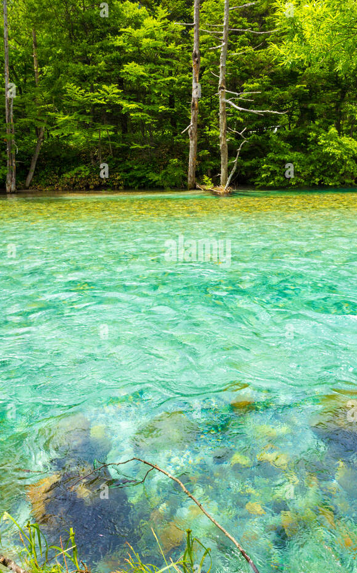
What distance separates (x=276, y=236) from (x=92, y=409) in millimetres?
6855

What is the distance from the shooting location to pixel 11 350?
3.98m

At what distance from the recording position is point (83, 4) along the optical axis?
20.5 metres

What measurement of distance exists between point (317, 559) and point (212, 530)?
469mm

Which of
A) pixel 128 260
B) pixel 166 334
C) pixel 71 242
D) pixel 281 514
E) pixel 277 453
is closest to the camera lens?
pixel 281 514

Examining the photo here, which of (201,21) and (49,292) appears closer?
(49,292)

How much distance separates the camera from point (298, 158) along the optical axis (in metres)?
21.0

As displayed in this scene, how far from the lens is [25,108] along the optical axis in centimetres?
1981

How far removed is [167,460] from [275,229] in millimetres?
8084

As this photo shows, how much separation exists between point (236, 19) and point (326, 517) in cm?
2377

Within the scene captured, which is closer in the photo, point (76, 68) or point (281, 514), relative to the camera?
point (281, 514)

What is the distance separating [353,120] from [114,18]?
43.2 ft

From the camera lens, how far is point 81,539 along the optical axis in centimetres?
192

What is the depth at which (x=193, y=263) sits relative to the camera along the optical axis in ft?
22.8

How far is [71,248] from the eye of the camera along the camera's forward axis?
8.14 metres

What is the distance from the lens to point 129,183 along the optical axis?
75.6 ft

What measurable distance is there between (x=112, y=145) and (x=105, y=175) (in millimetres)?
1834

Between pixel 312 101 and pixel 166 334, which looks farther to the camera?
pixel 312 101

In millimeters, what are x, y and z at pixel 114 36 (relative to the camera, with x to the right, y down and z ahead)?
(-3186, -12541, 21190)

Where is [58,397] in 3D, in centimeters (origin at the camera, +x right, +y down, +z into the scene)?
(-88, 82, 317)

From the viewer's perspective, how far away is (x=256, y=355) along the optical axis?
3.77 meters

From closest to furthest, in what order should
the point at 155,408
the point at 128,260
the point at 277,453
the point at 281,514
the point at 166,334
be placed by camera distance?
the point at 281,514 < the point at 277,453 < the point at 155,408 < the point at 166,334 < the point at 128,260

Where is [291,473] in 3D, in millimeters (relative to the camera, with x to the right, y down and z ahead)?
(610, 1011, 2269)
